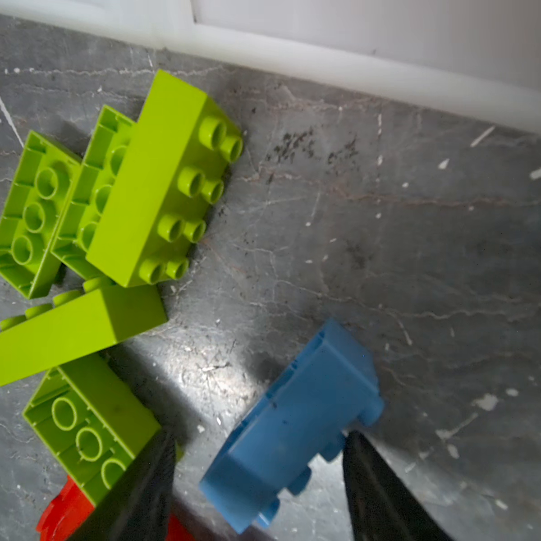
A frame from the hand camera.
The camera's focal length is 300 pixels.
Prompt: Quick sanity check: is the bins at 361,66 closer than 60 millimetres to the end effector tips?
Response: no

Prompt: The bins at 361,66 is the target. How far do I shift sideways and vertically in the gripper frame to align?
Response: right by 2.6 centimetres, up by 9.6 centimetres

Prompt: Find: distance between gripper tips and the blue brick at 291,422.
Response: 1.5 centimetres

